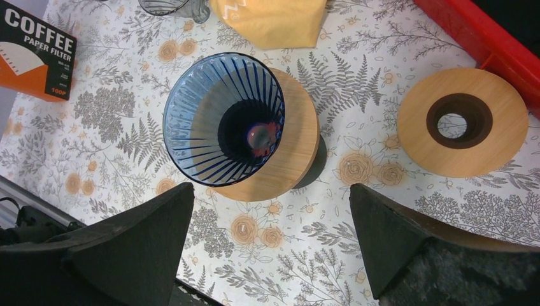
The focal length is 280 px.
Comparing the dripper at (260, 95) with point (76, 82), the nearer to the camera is the dripper at (260, 95).
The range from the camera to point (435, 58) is 329 mm.
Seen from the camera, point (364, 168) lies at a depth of 341 mm.
